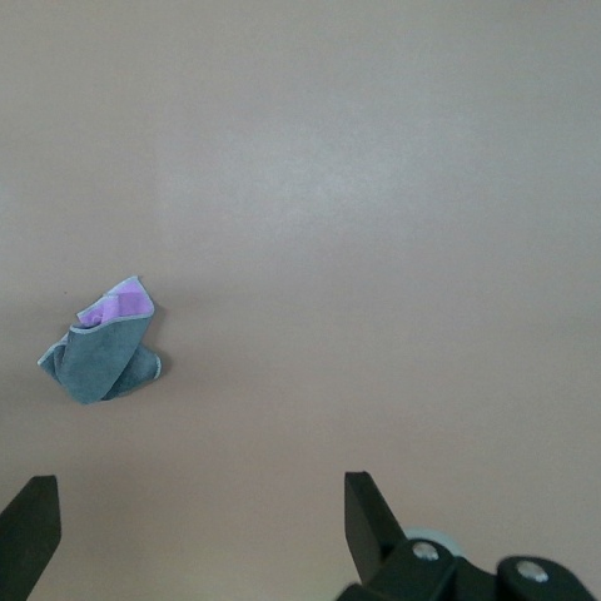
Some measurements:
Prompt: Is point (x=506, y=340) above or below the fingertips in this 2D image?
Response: above

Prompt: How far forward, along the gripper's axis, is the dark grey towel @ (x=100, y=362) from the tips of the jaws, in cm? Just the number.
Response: 41.0

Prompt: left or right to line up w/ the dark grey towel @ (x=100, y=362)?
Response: left

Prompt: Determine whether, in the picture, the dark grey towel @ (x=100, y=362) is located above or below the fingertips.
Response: above

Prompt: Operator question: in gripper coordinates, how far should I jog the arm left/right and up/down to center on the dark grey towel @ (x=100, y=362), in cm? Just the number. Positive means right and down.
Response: [-14.6, 5.9]

